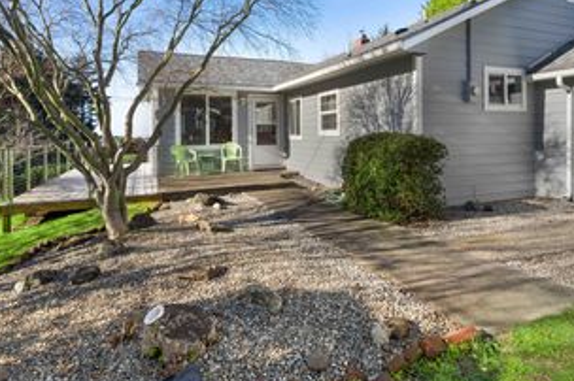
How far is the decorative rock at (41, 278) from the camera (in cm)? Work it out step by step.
Edge pixels: (25, 278), (61, 275)
Physical size ≈ 34.8 cm
Size in the image = √((61 - 25)² + (278 - 275)²) = 36 px
Focal length ≈ 390 px
Depth = focal length · physical size / size in the image = 390 · 34.8 / 36 = 377.0 cm
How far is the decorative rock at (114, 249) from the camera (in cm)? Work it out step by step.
Edge pixels: (98, 251), (127, 247)
Physical size ≈ 35.0 cm
Size in the image = √((127 - 98)² + (251 - 247)²) = 29 px
Depth = focal length · physical size / size in the image = 390 · 35.0 / 29 = 470.7 cm
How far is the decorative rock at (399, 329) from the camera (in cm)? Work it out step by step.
Edge pixels: (385, 324), (414, 324)
Physical size ≈ 19.7 cm
Size in the image = 414 - 385 = 29 px
Depth = focal length · physical size / size in the image = 390 · 19.7 / 29 = 264.9 cm
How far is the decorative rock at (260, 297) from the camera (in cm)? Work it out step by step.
Edge pixels: (243, 290), (283, 306)
Physical size ≈ 34.4 cm
Size in the image = √((283 - 243)² + (306 - 290)²) = 43 px
Depth = focal length · physical size / size in the image = 390 · 34.4 / 43 = 312.0 cm
